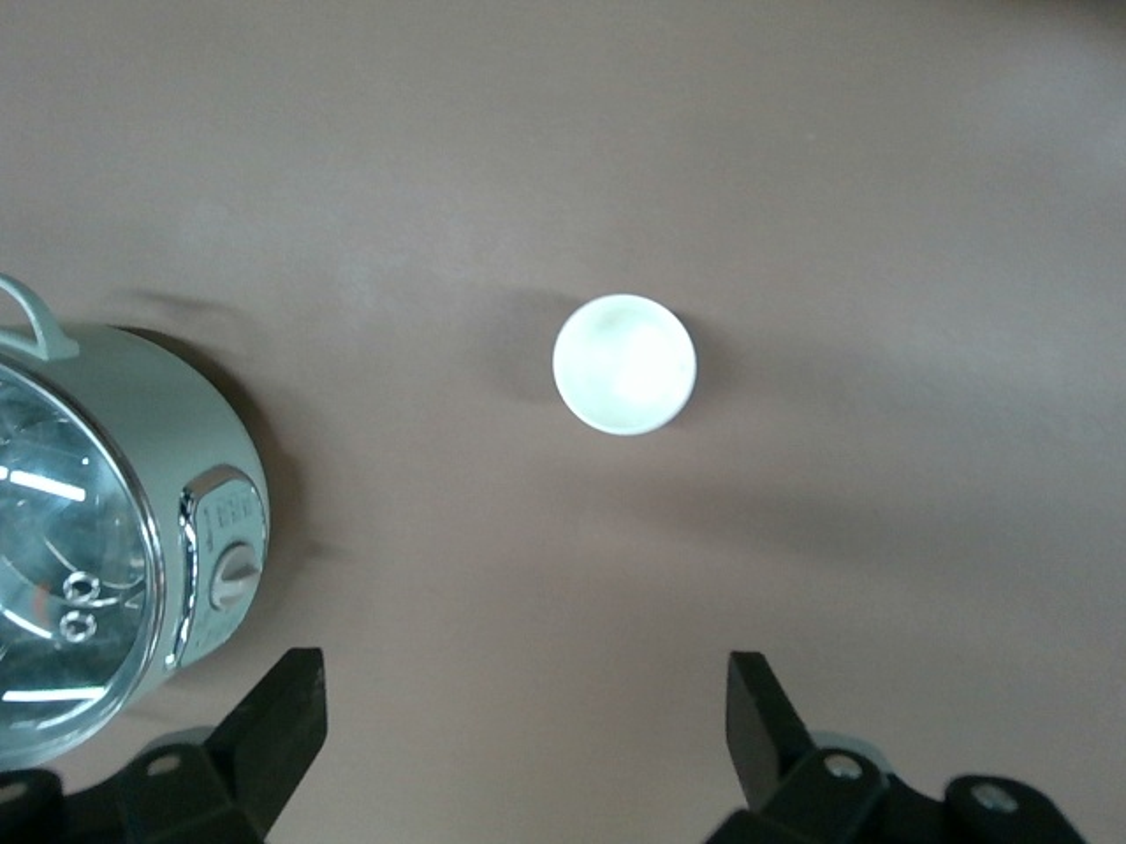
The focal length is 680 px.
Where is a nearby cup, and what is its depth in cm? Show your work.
Pixel: (625, 364)
Edges: (553, 364), (697, 364)
Size in pixels = 697 - 553 = 144 px
Physical size: about 7.9 cm
Distance = focal length * physical size / size in pixels = 680 * 7.9 / 144 = 37.3 cm
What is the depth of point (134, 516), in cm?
35.0
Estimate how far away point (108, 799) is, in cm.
10.3
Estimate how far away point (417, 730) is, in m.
0.510
